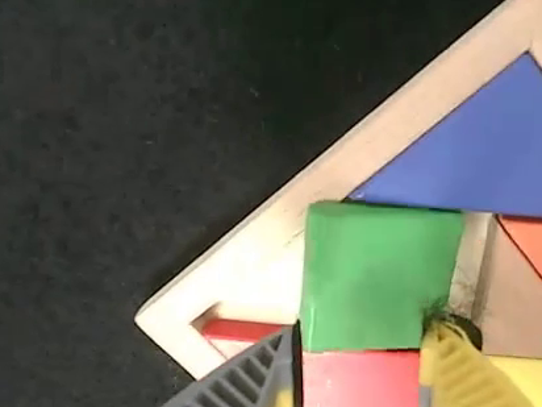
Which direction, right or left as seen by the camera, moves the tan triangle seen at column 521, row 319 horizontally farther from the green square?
Right.

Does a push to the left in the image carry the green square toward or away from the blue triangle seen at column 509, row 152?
Away from.

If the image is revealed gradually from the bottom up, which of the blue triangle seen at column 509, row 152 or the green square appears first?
The green square.

